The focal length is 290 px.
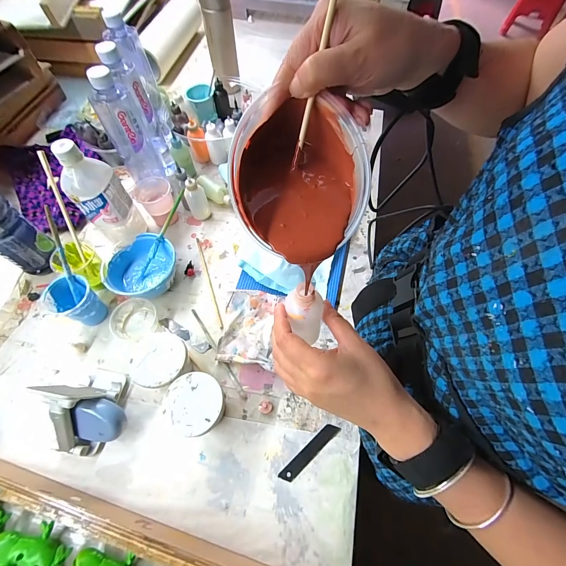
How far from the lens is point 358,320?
386mm

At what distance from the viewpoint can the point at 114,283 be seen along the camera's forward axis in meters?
0.47

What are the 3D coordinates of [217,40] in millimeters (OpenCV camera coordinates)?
(-157, -579, 689)

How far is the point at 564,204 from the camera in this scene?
0.474 ft

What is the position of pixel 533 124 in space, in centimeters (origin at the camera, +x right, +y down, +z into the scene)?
(15.3, -9.7, 17.7)

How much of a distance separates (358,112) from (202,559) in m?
0.45

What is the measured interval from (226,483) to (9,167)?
2.537 ft

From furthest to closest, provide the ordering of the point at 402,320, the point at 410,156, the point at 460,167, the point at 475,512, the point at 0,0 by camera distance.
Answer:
the point at 0,0, the point at 460,167, the point at 410,156, the point at 402,320, the point at 475,512

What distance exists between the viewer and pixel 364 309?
0.37 metres

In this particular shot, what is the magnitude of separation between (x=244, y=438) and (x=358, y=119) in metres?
0.40

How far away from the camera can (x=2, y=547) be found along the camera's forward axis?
1.056 ft

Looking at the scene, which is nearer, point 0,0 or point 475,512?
point 475,512

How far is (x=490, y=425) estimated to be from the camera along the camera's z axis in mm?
215

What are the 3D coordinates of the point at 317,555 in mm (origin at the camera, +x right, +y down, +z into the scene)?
(41, 321, 341)

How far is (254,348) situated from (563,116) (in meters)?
0.40

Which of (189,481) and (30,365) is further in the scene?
(30,365)

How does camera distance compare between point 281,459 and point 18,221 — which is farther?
point 18,221

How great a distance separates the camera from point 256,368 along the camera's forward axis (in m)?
0.44

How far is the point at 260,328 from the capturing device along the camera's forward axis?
47.1cm

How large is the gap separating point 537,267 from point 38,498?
1.697 feet

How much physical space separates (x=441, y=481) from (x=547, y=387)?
0.396ft

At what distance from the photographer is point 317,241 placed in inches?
8.19

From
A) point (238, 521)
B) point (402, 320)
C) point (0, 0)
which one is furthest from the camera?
point (0, 0)
